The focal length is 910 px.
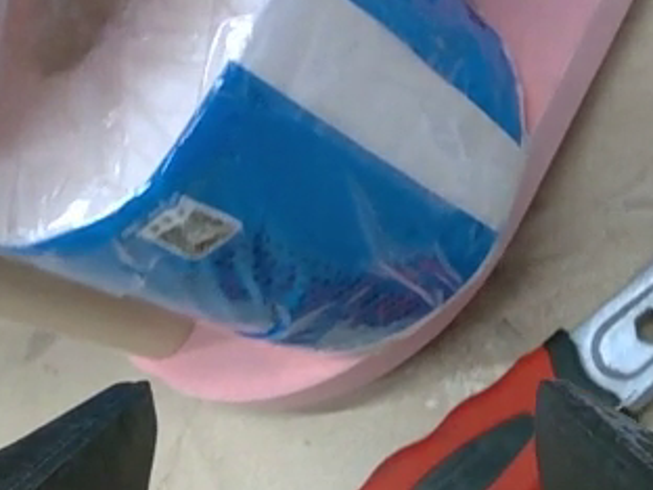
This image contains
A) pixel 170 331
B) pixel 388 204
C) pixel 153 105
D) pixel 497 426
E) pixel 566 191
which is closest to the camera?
pixel 153 105

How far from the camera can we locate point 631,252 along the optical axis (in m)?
0.238

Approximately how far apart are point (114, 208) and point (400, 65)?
0.063 meters

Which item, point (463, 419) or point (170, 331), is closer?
point (463, 419)

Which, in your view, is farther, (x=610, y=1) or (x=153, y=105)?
(x=610, y=1)

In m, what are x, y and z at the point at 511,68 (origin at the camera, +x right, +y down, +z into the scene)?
(0.050, -0.047, 0.239)

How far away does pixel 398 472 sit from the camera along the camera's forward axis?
0.243m

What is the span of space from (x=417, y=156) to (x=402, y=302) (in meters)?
0.041

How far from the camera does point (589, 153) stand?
0.253m

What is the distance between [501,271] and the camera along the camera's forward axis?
25.9 centimetres

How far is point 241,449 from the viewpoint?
0.295m

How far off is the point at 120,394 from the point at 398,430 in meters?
0.142

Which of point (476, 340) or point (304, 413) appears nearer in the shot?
point (476, 340)

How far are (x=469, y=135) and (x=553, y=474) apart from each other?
8.9 cm

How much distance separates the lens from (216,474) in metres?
0.298

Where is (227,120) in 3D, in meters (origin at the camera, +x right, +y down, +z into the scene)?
(-0.017, -0.022, 0.157)

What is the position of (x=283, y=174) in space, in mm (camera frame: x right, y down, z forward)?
(-8, -13, 170)

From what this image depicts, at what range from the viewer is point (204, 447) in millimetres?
305

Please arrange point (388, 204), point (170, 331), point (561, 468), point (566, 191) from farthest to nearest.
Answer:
point (170, 331)
point (566, 191)
point (388, 204)
point (561, 468)

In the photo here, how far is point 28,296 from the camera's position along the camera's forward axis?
0.239m

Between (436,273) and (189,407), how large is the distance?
13.3 centimetres

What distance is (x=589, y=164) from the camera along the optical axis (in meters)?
0.252

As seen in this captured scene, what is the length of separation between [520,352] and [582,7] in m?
0.094
